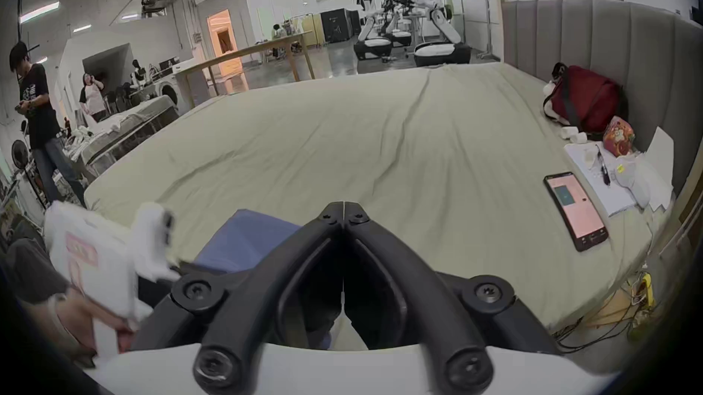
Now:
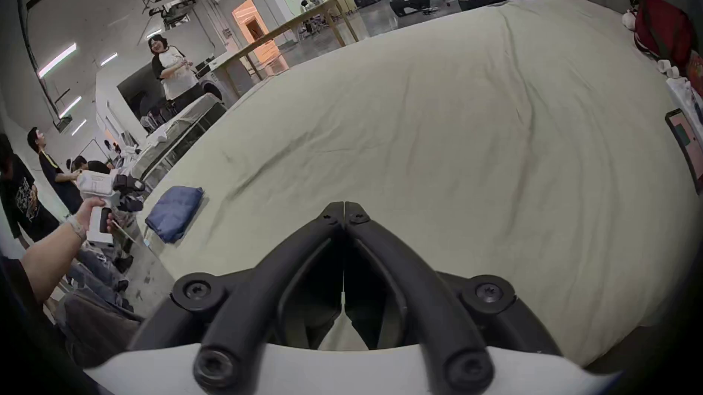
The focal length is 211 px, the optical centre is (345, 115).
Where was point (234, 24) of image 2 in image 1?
[206, 31]
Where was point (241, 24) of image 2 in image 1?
[213, 31]
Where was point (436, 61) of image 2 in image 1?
[348, 112]
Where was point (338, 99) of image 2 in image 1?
[266, 129]
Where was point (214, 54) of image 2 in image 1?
[180, 57]
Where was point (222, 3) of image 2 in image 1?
[201, 6]
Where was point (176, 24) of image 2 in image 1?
[152, 15]
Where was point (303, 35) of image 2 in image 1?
[268, 58]
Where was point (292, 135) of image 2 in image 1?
[223, 150]
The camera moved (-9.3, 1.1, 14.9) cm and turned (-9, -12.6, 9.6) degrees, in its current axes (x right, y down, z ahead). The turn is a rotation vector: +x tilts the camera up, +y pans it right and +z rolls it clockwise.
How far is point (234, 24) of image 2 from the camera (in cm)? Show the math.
Same point in image 1: (206, 31)
Lens distortion: too large to triangulate
Depth ~ 692.1 cm
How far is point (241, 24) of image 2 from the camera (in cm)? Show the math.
Same point in image 1: (213, 31)
Lens distortion: too large to triangulate
Depth ~ 698.9 cm
